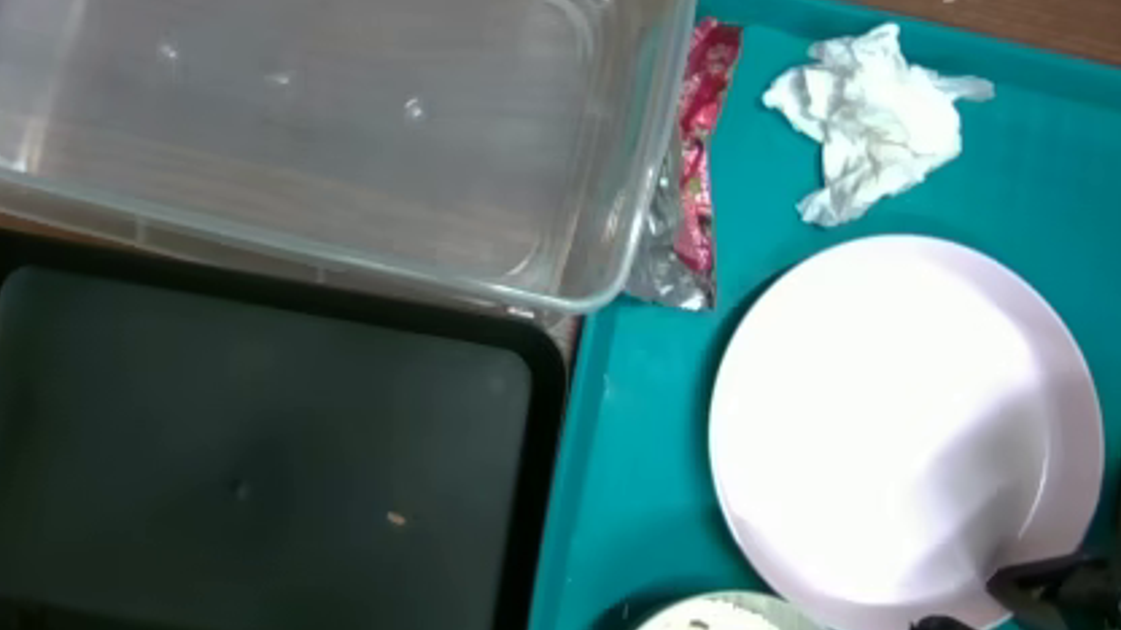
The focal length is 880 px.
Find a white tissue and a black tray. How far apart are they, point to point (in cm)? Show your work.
White tissue: pixel (860, 100), depth ≈ 40.3 cm
Black tray: pixel (219, 461), depth ≈ 39.7 cm
Gap across the image ≈ 33.7 cm
Depth gap = 40.3 - 39.7 = 0.6 cm
Distance = sqrt(gap across the image^2 + depth gap^2) = sqrt(33.7^2 + 0.6^2) = 33.7 cm
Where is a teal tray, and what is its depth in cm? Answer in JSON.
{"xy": [1092, 165], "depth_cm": 43.8}
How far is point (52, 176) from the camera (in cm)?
40.4
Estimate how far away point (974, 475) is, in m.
0.418
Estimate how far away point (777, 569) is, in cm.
40.4
